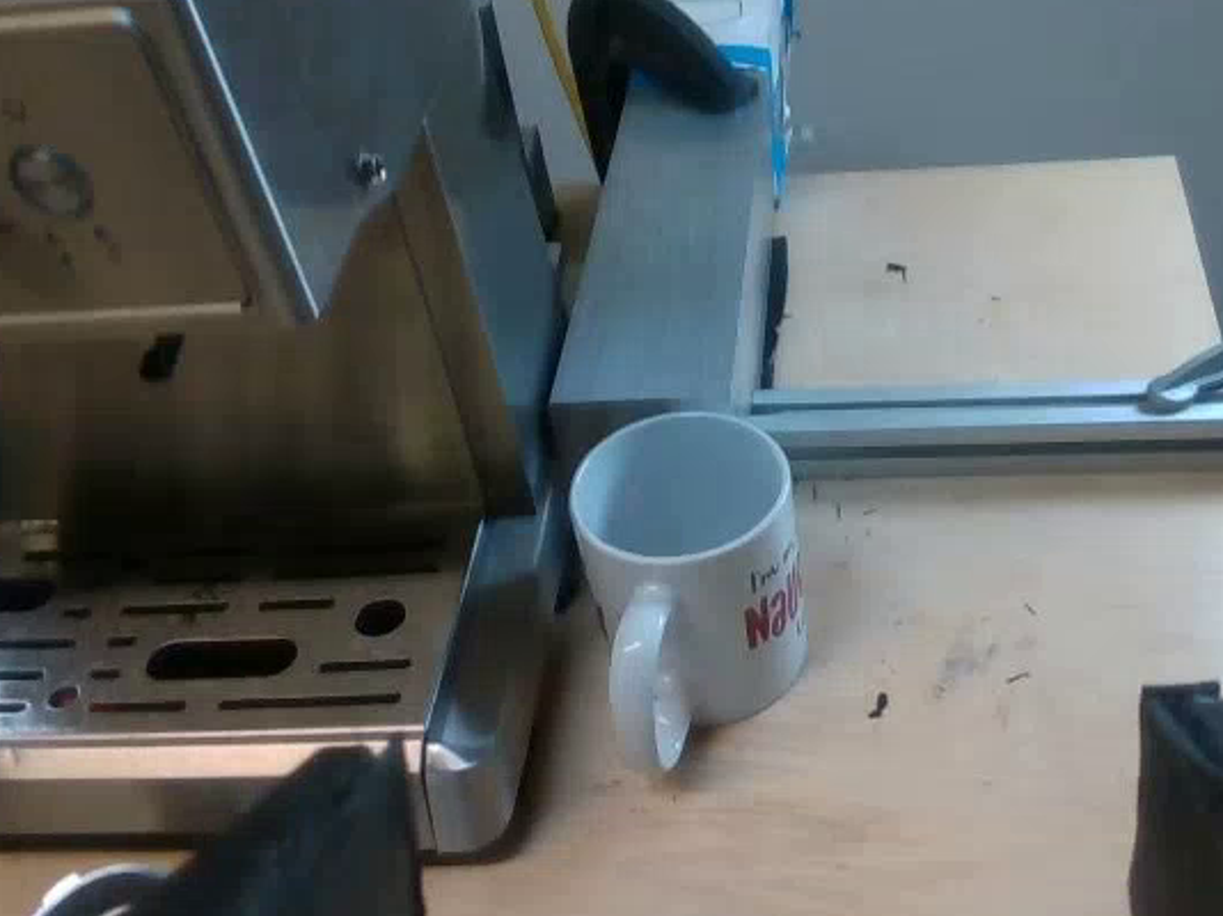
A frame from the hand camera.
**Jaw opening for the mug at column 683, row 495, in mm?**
74 mm

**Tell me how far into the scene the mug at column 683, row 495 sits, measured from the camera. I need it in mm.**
553 mm

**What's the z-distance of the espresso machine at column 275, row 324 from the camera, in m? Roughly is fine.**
0.37 m

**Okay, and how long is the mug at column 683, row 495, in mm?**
121 mm

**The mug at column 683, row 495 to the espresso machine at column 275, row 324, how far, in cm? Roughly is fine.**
21 cm

